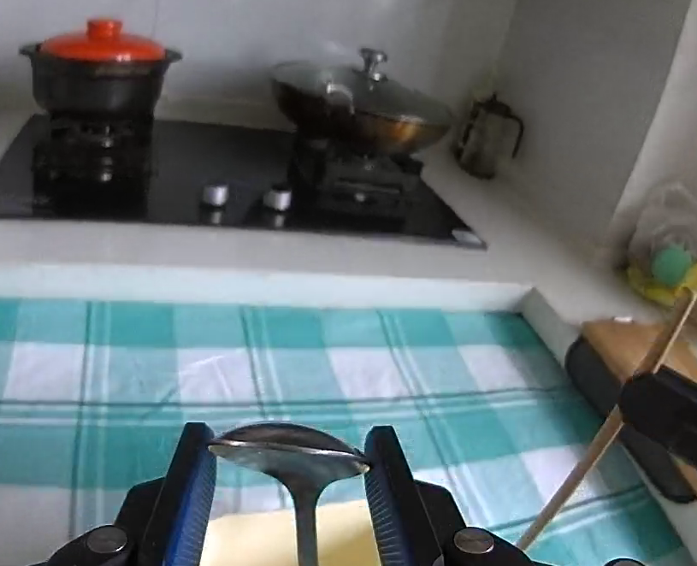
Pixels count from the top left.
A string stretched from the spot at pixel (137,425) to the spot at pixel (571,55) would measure 103 centimetres.
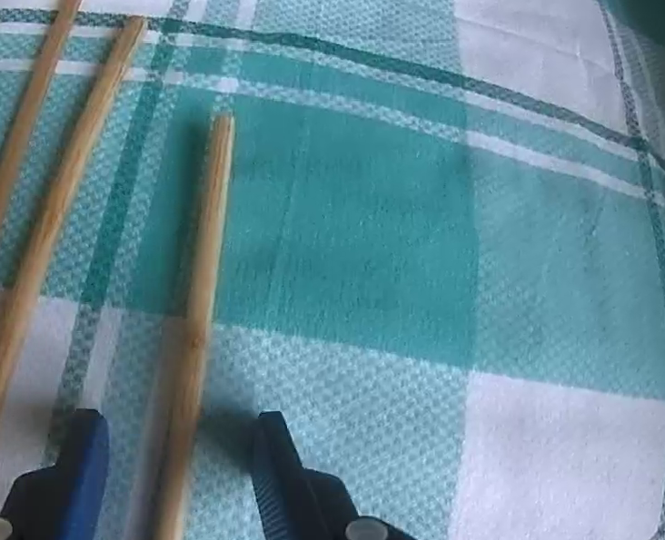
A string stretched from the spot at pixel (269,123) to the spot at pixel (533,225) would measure 9 centimetres.
